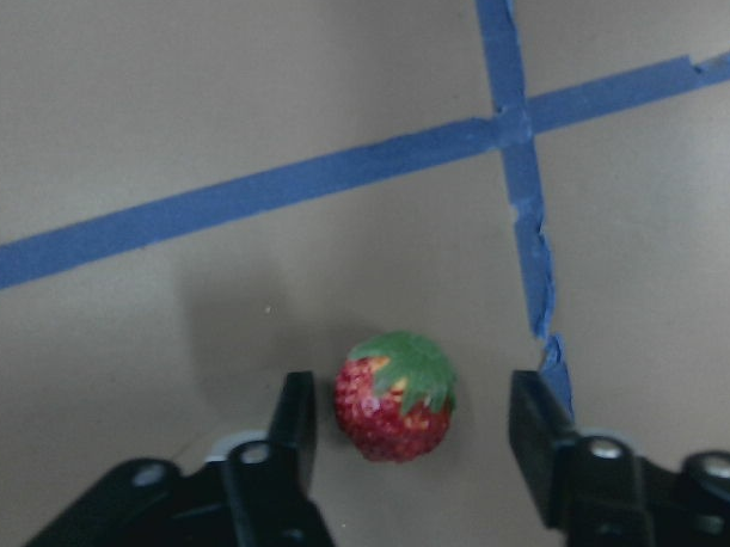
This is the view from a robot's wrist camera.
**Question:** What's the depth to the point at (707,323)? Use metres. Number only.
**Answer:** 0.176

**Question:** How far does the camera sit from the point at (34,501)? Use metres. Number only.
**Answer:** 0.149

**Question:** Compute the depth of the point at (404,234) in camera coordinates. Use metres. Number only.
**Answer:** 0.150

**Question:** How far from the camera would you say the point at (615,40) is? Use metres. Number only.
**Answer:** 0.148

